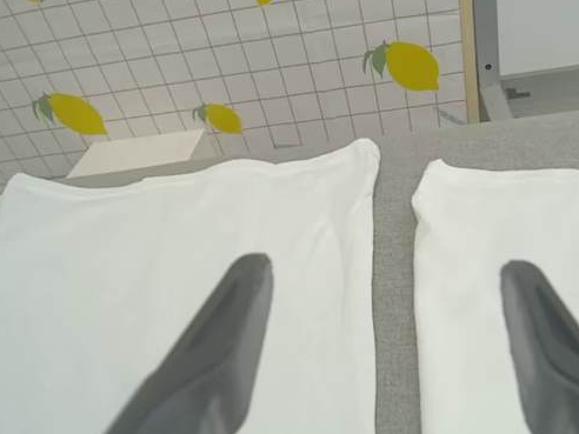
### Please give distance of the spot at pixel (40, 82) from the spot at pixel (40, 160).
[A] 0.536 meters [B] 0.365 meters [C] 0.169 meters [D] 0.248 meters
[C]

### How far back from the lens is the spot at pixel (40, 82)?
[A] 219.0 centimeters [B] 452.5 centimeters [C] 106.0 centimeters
[C]

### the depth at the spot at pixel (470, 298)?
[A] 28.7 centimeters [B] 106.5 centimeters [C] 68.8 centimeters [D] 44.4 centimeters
[A]

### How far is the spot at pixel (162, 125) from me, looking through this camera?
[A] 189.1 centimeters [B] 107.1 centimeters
[B]

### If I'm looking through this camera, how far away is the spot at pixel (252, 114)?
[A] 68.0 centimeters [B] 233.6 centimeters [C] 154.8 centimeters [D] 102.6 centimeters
[D]

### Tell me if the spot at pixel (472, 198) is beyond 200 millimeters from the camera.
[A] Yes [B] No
[A]

